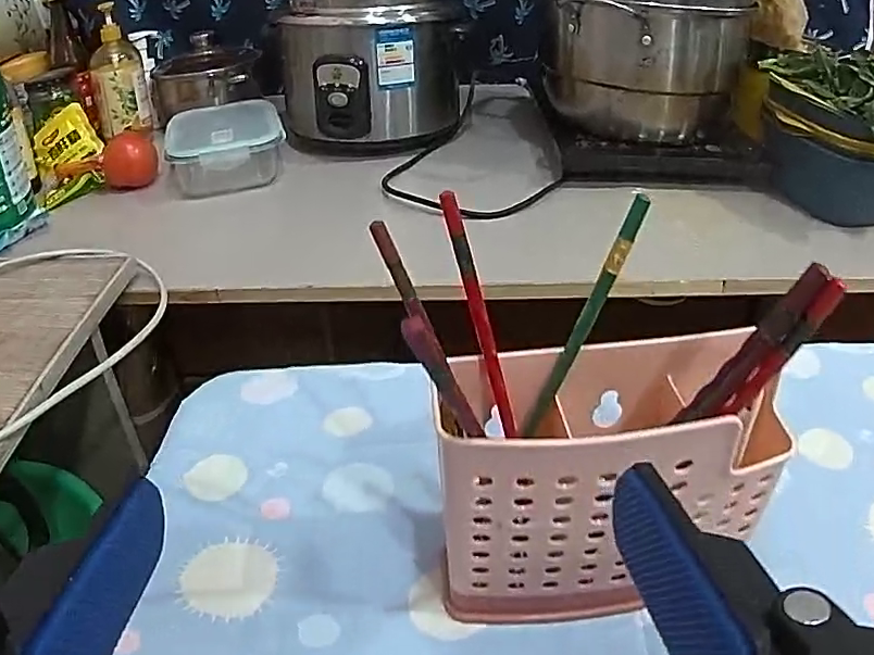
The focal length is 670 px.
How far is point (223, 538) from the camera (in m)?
0.41
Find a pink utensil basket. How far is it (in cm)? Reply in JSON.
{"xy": [523, 504], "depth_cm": 29.5}
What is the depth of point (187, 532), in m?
0.42
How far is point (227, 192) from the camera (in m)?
0.80
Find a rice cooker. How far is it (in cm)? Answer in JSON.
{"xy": [366, 28], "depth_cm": 77.0}
